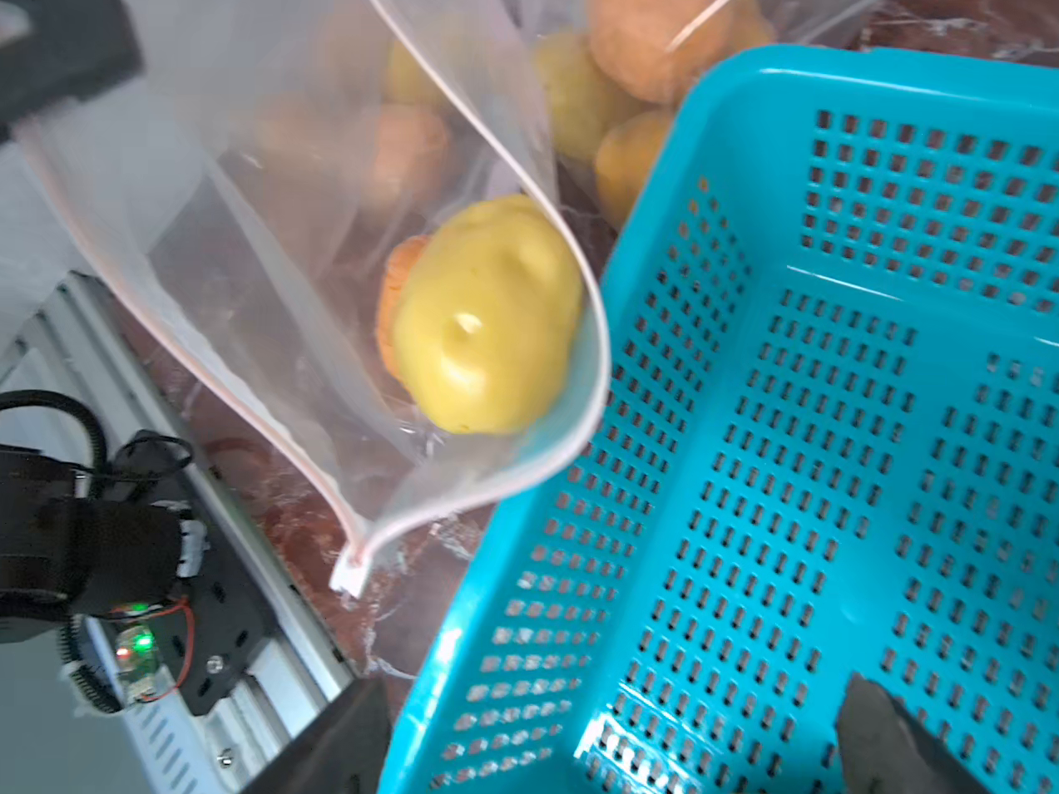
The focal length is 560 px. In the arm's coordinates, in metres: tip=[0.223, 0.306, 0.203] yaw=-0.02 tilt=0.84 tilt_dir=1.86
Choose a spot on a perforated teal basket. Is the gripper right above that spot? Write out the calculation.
Perforated teal basket: pixel (954, 401)
Spot straight below the gripper: (739, 630)
Error right in the picture ≈ 0.106 m
Error up in the picture ≈ 0.096 m
Picture right, in the arm's axes = (cos(yaw), sin(yaw)) = (cos(-0.02), sin(-0.02)) = (1.000, -0.020)
Picture up, in the arm's axes = (-sin(yaw), cos(yaw)) = (0.020, 1.000)
Move = error right × picture right + error up × picture up = 0.106 × (1.000, -0.020) + 0.096 × (0.020, 1.000) = (0.108, 0.094) m
Target = tip + move = (0.223, 0.306) + (0.108, 0.094) = (0.331, 0.400) m
Length of the move = √(0.108² + 0.094²) = 0.143 m
Lined up (within 0.02 m)? 0.143 ≥ 0.02, so no
